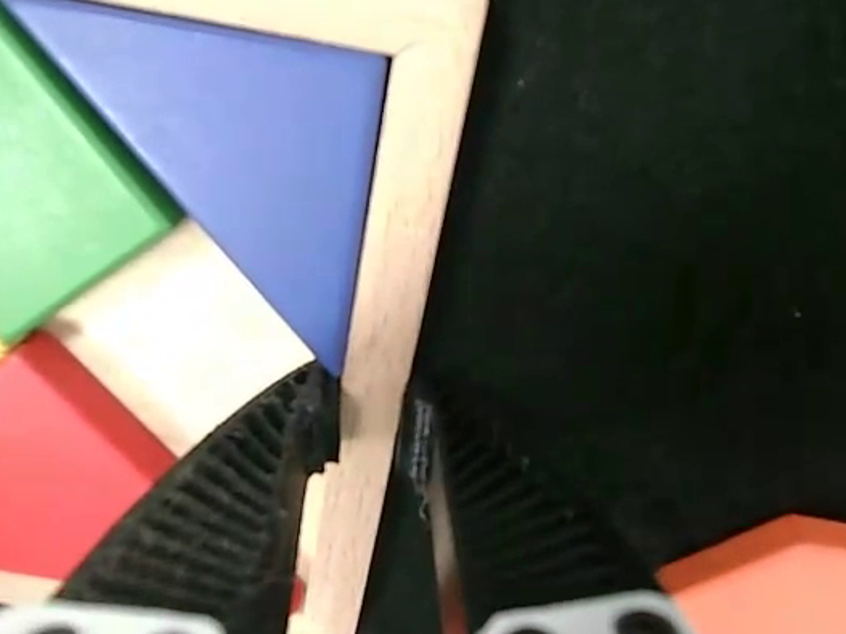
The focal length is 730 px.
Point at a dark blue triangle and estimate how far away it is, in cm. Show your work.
Position in the image: (243, 135)
Endpoints: (165, 186), (325, 45)
Span in the image = √((325 - 165)² + (186 - 45)²) = 213 px
Physical span ≈ 3.1 cm
Distance from the camera = focal length × physical span / span in the image = 730 × 3.1 / 213 = 10.6 cm
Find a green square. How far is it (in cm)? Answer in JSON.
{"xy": [8, 193], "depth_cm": 10.4}
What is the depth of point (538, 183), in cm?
10.0
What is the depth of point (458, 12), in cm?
9.1
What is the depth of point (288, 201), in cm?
10.5
